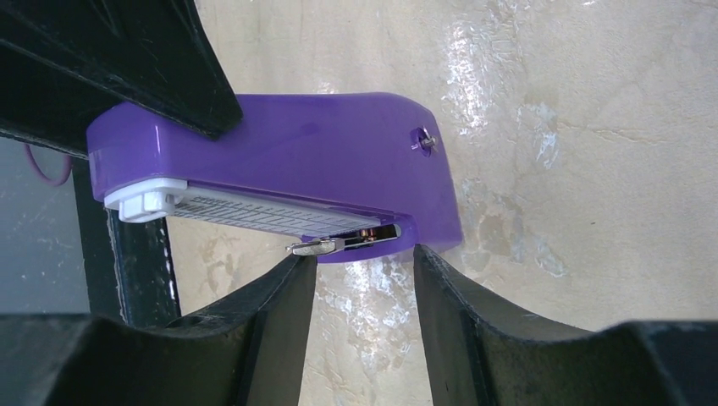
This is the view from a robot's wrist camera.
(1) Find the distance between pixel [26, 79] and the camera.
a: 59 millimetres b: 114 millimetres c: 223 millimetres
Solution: b
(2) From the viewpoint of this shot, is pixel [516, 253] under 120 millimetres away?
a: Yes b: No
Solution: b
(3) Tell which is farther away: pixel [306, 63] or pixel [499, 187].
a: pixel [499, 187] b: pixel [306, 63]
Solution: b
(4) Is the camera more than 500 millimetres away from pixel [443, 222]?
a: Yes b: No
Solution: b
